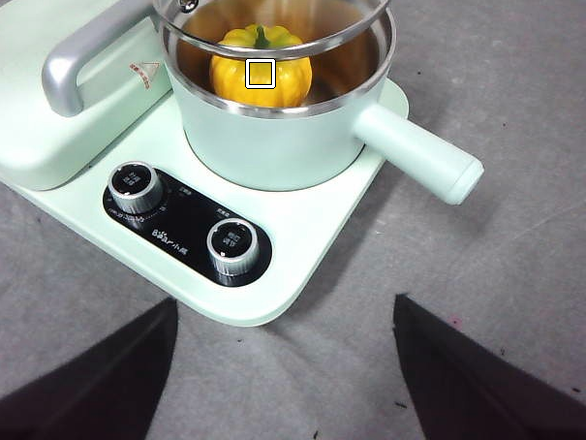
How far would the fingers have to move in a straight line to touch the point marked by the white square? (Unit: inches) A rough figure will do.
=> 9 inches
